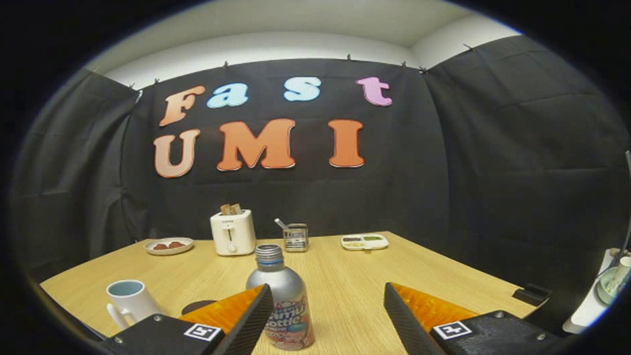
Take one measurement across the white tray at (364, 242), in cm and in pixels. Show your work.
Real size ≈ 17.2 cm
Opposite edges: (341, 241), (388, 241)
Size in the image = 388 - 341 = 47 px
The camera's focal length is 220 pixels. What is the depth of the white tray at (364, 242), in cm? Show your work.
Distance = focal length * real size / size in the image = 220 * 17.2 / 47 = 80.5 cm
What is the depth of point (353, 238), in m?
0.822
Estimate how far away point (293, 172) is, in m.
0.949
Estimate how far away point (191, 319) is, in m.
0.083
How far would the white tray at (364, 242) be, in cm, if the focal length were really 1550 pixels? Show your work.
Distance = focal length * real size / size in the image = 1550 * 17.2 / 47 = 567.2 cm
